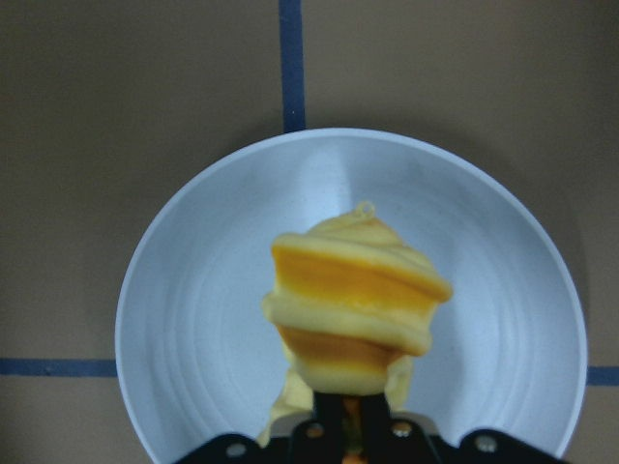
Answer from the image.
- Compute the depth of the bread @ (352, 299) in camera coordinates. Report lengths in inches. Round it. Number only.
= 5
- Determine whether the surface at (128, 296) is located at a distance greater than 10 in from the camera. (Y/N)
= N.
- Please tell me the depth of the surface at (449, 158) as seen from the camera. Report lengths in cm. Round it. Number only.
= 17
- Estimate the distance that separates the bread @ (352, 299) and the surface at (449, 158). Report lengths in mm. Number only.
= 76
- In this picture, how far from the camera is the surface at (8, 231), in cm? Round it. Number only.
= 23
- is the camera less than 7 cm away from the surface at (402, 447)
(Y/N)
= N.
